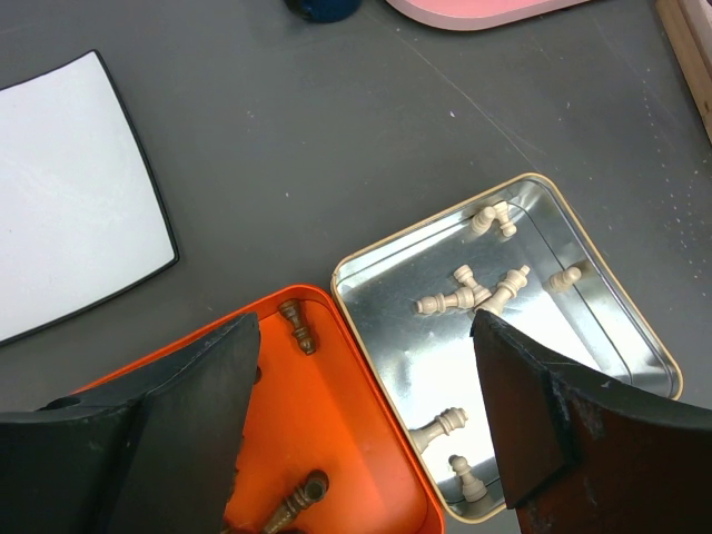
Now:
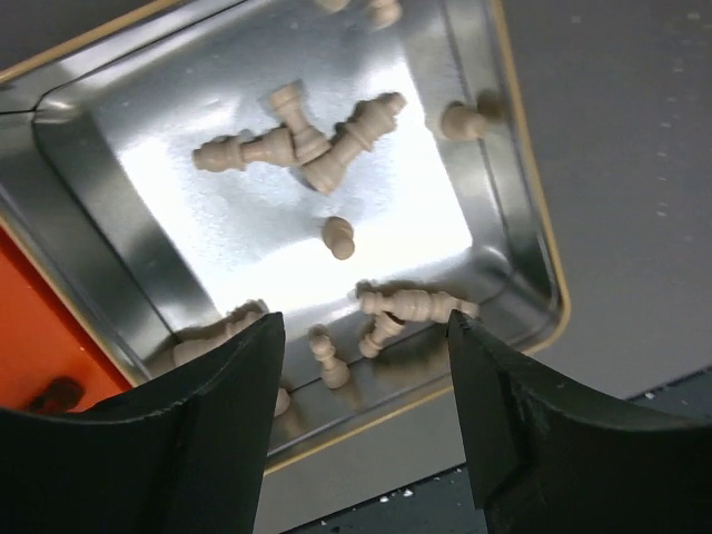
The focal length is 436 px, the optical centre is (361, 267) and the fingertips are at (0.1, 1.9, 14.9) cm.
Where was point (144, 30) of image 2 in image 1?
[392, 248]
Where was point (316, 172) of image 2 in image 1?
[487, 306]
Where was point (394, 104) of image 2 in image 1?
[523, 269]
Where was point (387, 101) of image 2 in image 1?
[519, 268]
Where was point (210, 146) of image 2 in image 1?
[427, 297]
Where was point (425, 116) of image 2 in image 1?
[541, 283]
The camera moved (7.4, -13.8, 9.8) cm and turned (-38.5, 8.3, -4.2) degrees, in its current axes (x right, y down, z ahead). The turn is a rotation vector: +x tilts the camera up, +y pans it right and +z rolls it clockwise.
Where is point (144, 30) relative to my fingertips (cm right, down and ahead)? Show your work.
In image 1: (392, 248)
Lens distortion: small
Without the rotation = (392, 248) rotated by (38.5, -8.3, 4.2) degrees = (341, -111)
Shift in x = 341 − 144 = 197 px
Pixels from centre = 341 − 361 = -20 px
Depth = (focal length × move right − pixels from centre × move ahead) ÷ shift = (436 × 7.4 − (-20) × 9.8) ÷ 197 = (3226.4 − (-196)) ÷ 197 = 3422.4 ÷ 197 = 17.4 cm
Right of the camera ≈ -8.8 cm
Down from the camera ≈ -9.6 cm
From the fingertips = (right, down, depth) − fingertips = (-8.8, -9.6, 17.4) − (0.1, 1.9, 14.9) = (-8.9, -11.5, 2.5) cm
Would the fingertips close on that exact spot? no
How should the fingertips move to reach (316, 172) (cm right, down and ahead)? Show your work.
In image 1: (487, 306)
Lens distortion: small
Without the rotation = (487, 306) rotated by (38.5, -8.3, 4.2) degrees = (443, -7)
Shift in y = -7 − 172 = -179 px
Pixels from centre = -7 − 267 = -274 px
Depth = (focal length × move down − pixels from centre × move ahead) ÷ shift = (436 × (-13.8) − (-274) × 9.8) ÷ (-179) = (-6016.8 − (-2685.2)) ÷ (-179) = -3331.6 ÷ (-179) = 18.6 cm
Right of the camera = (x − centre x) × depth ÷ focal length = (316 − 361) × 18.6 ÷ 436 = -1.9 cm
Down from the camera = (y − centre y) × depth ÷ focal length = (172 − 267) × 18.6 ÷ 436 = -4.1 cm
From the fingertips = (right, down, depth) − fingertips = (-1.9, -4.1, 18.6) − (0.1, 1.9, 14.9) = (-2.0, -6.0, 3.7) cm
Would the fingertips close on that exact spot? no
